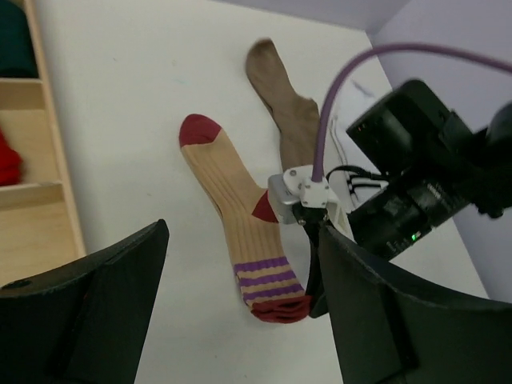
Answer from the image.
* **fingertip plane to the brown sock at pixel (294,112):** 36.3 centimetres
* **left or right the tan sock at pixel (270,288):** right
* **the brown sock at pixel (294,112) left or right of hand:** right
